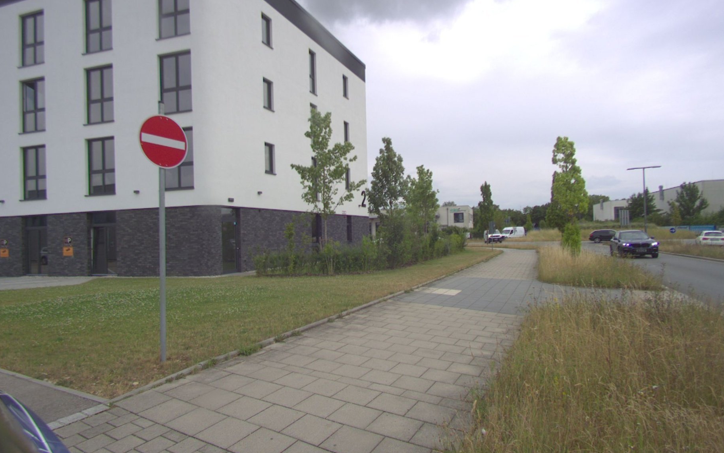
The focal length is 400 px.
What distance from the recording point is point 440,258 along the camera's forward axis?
2482 cm

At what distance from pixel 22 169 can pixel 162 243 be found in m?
9.14

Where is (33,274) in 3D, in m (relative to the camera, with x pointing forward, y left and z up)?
(18.81, 16.06, -2.29)

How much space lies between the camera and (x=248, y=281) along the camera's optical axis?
13.8m

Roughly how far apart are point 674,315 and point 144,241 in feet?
58.2

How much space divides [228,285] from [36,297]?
549 centimetres

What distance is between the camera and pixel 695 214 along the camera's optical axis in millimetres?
74084

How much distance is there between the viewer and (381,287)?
1036 centimetres

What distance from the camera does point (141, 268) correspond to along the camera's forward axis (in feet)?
55.2

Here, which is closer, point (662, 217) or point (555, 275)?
point (555, 275)

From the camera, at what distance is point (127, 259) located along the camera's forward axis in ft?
55.9

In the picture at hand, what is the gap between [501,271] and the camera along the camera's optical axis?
15921 mm

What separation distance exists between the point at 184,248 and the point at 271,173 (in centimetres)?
591

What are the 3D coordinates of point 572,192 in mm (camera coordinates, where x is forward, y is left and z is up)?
(18978, -9903, 1562)

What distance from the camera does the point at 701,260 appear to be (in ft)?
66.0

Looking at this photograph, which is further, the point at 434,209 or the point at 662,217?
the point at 662,217

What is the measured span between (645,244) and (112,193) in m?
28.9

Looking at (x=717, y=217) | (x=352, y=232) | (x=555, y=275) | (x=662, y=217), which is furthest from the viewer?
(x=662, y=217)

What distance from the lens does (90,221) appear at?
1783 centimetres

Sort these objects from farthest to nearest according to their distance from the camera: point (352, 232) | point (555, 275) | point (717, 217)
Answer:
point (717, 217), point (352, 232), point (555, 275)

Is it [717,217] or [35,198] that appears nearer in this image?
[35,198]

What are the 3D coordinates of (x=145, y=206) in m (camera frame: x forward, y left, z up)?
(16.86, 9.36, 0.84)

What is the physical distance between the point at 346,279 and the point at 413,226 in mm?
7298
